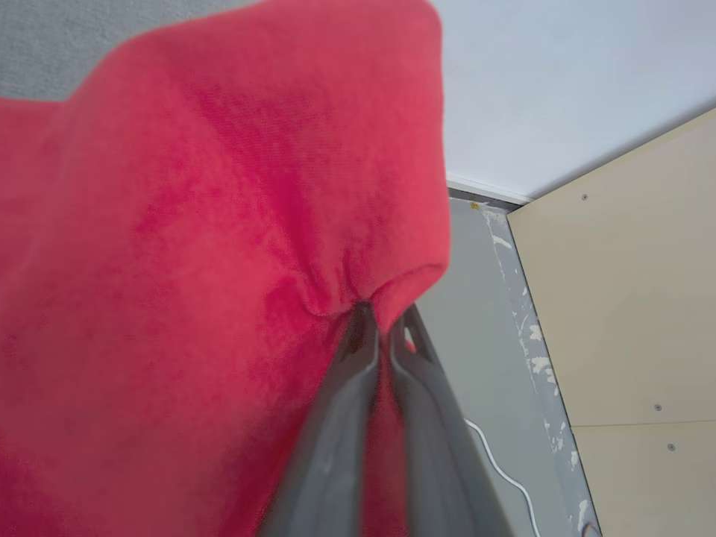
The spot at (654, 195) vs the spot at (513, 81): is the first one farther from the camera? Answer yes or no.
yes
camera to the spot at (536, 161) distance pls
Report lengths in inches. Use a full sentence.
Seen from the camera, the spot at (536, 161) lies at a depth of 30.1 inches.
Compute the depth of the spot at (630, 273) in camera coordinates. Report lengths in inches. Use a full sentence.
From the lens, the spot at (630, 273) is about 29.2 inches away.
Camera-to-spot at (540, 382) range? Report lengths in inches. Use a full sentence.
Relative to the camera, the spot at (540, 382) sits at a depth of 32.6 inches.
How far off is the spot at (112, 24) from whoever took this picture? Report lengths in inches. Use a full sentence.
From where the picture was taken, the spot at (112, 24) is about 7.8 inches away.
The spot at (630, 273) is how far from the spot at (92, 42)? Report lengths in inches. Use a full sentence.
The actual distance between the spot at (92, 42) and the spot at (630, 273) is close to 36.2 inches.
